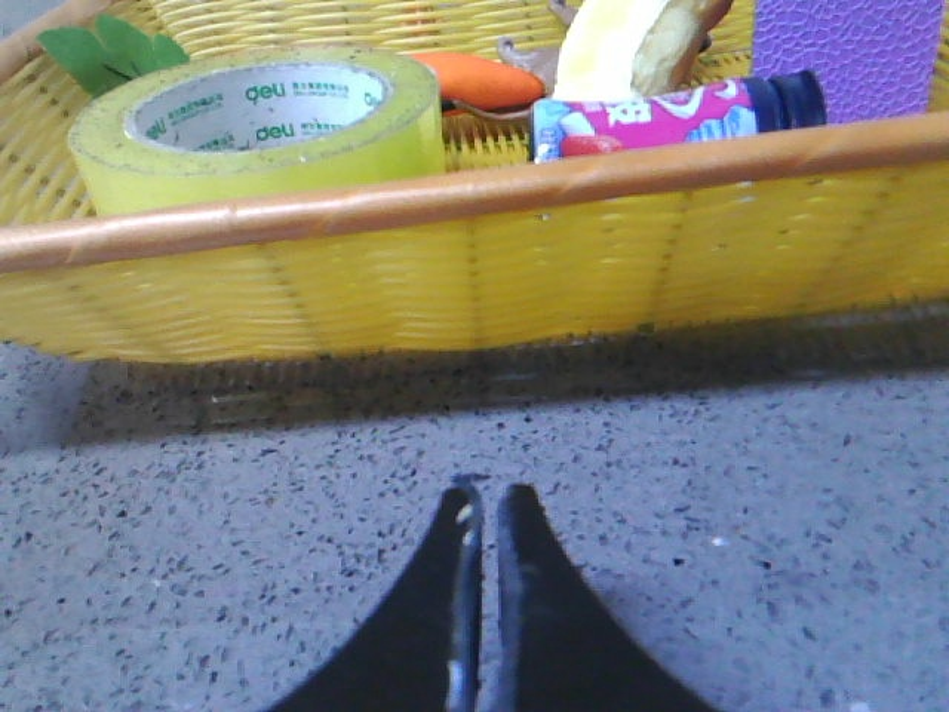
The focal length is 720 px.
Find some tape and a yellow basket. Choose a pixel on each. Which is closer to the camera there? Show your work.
Tape: at (255, 122), depth ≈ 26.8 cm
Yellow basket: at (501, 251), depth ≈ 15.8 cm
Comparison: 15.8 < 26.8
Closer to the camera: yellow basket
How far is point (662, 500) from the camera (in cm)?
16.8
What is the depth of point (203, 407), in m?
0.201
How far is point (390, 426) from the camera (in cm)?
19.1
